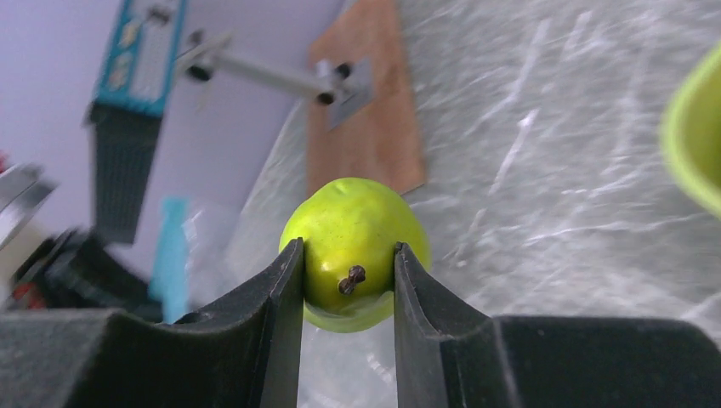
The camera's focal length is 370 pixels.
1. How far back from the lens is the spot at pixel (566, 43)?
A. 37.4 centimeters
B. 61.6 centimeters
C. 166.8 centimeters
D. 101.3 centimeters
A
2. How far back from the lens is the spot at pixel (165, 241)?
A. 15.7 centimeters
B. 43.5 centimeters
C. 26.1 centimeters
C
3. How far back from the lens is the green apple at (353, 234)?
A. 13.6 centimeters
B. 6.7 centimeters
A
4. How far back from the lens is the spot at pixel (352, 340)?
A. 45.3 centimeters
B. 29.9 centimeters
A
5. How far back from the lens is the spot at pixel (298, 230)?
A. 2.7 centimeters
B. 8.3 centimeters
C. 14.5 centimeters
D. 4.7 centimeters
C
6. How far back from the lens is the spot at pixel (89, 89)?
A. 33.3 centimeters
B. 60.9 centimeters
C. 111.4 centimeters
B
